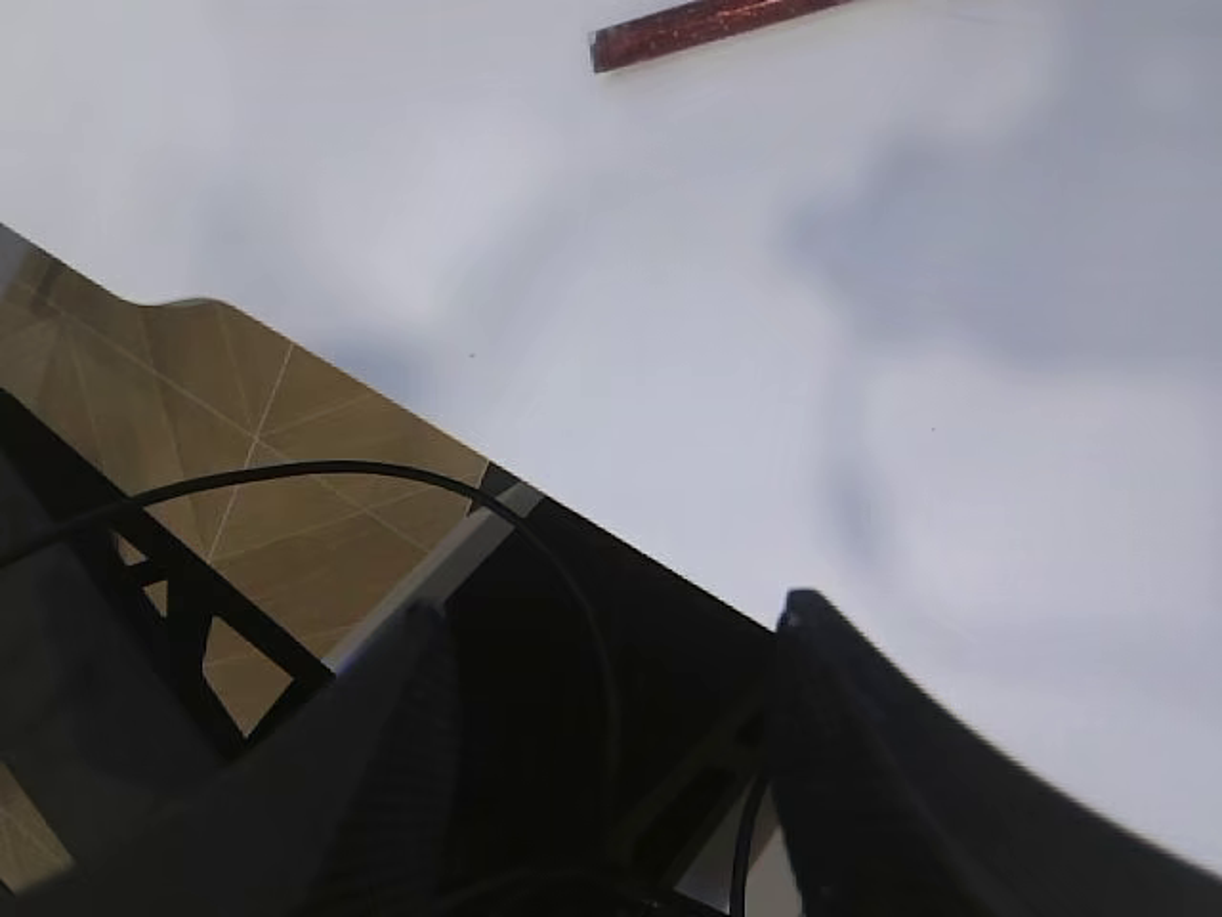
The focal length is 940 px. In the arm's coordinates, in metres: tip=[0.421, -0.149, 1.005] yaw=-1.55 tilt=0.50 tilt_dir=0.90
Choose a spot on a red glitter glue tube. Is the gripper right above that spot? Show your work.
Red glitter glue tube: pixel (684, 27)
Where the gripper would land: (835, 429)
Error right in the image ≈ -0.056 m
Error up in the image ≈ 0.137 m
Image right, in the arm's axes = (cos(yaw), sin(yaw)) = (cos(-1.55), sin(-1.55)) = (0.021, -1.000)
Image up, in the arm's axes = (-sin(yaw), cos(yaw)) = (1.000, 0.021)
Move = error right × image right + error up × image up = -0.056 × (0.021, -1.000) + 0.137 × (1.000, 0.021) = (0.136, 0.059) m
Target = tip + move = (0.421, -0.149) + (0.136, 0.059) = (0.557, -0.090) m
Length of the move = √(0.136² + 0.059²) = 0.148 m
Lined up (within 0.02 m)? 0.148 ≥ 0.02, so no
